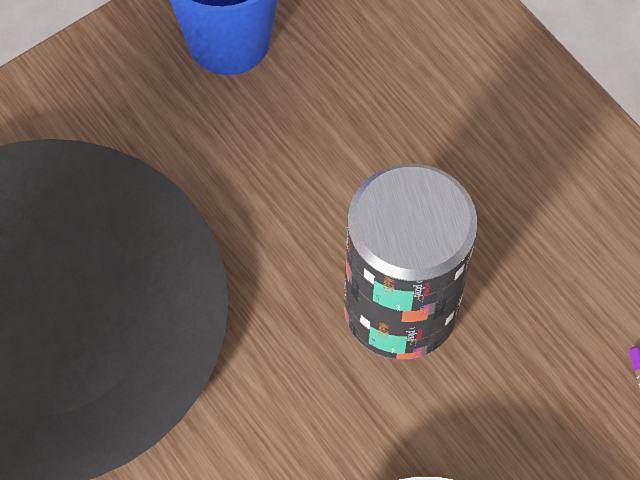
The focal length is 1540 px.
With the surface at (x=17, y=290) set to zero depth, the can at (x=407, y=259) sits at -120 mm.
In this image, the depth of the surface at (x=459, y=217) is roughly 779 mm.
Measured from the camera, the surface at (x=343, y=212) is 916 mm away.
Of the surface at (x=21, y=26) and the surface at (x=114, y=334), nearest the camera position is the surface at (x=114, y=334).
